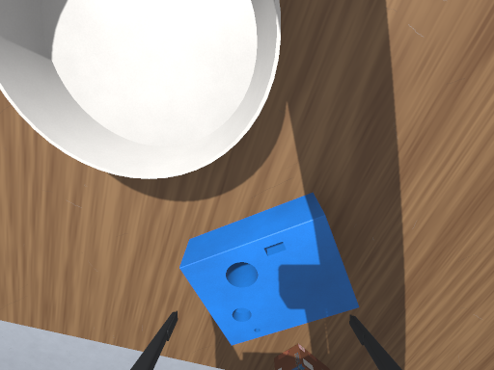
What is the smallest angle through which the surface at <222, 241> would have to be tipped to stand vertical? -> 0°
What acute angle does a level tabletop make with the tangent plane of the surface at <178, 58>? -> 0°
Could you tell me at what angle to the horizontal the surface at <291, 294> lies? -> 0°
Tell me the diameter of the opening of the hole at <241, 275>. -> 0.02 m
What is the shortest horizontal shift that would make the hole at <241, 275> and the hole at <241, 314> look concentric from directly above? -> 0.04 m
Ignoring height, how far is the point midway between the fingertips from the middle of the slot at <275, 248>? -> 0.04 m
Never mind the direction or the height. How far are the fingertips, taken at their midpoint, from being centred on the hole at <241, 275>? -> 0.02 m
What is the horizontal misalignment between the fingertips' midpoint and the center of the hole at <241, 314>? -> 0.03 m
